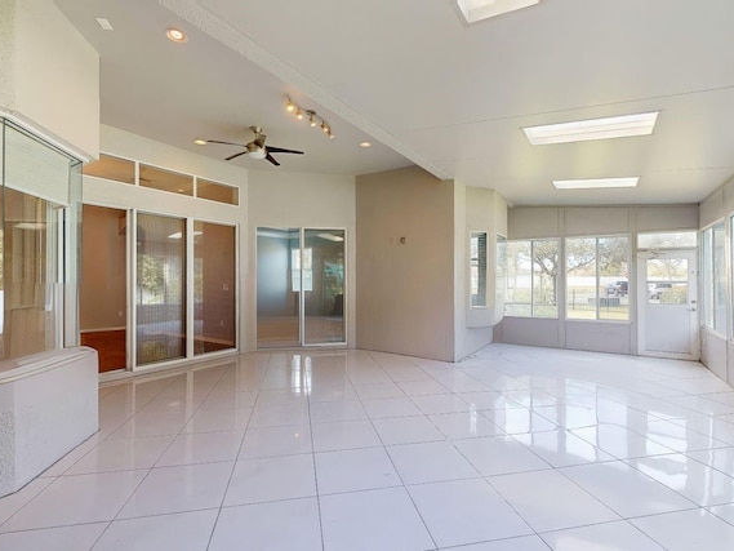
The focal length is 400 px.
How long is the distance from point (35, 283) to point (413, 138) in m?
3.86

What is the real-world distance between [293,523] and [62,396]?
223 centimetres

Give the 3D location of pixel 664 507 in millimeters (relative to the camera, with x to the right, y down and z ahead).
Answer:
(1910, 1487, 2544)

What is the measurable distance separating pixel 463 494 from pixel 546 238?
21.5ft

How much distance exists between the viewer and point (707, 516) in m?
2.46

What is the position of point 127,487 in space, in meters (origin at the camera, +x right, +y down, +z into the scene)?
(-1.66, 1.47, 2.81)

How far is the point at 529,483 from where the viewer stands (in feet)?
9.31

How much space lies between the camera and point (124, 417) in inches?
162

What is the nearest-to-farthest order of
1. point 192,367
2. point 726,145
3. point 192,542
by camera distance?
point 192,542, point 726,145, point 192,367

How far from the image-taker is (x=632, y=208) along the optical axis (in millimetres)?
7329

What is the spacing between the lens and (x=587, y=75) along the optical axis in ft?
10.0

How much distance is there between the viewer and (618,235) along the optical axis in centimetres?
746

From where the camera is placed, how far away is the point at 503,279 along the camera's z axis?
7789mm

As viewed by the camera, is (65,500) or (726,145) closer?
(65,500)

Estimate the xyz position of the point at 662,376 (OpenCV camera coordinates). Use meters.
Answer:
(4.31, 1.47, 5.80)

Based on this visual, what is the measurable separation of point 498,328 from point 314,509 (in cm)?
688

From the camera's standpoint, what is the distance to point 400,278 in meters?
7.08

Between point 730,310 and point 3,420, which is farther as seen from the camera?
point 730,310

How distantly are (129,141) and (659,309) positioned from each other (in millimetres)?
9016

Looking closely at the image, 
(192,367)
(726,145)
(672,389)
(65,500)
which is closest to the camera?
(65,500)

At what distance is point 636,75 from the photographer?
9.85ft

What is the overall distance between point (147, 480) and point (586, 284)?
7.72 metres
